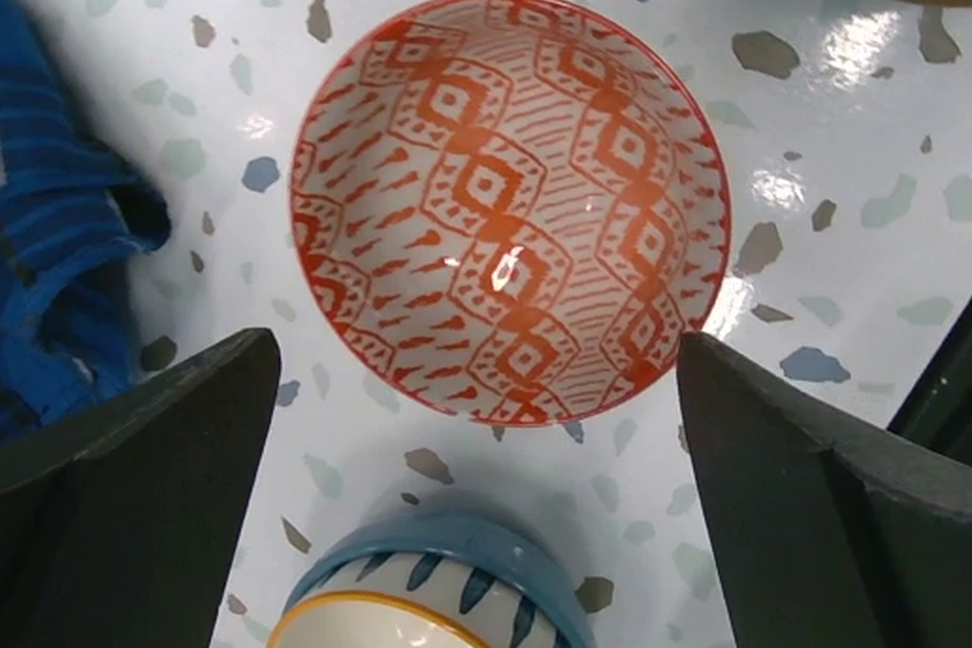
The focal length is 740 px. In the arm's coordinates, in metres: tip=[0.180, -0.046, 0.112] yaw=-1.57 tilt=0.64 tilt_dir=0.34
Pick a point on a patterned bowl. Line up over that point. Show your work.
Patterned bowl: at (511, 213)
Where the gripper would land: (558, 234)
Error right in the picture ≈ -0.016 m
Error up in the picture ≈ 0.005 m
Picture right, in the arm's axes = (cos(yaw), sin(yaw)) = (cos(-1.57), sin(-1.57)) = (0.001, -1.000)
Picture up, in the arm's axes = (-sin(yaw), cos(yaw)) = (1.000, 0.001)
Move = error right · picture right + error up · picture up = -0.016 · (0.001, -1.000) + 0.005 · (1.000, 0.001) = (0.005, 0.016) m
Target = tip + move = (0.180, -0.046) + (0.005, 0.016) = (0.185, -0.030) m
Distance to move = √(0.005² + 0.016²) = 0.017 m
Lined up before the move (within 0.02 m)? 0.017 < 0.02, so yes
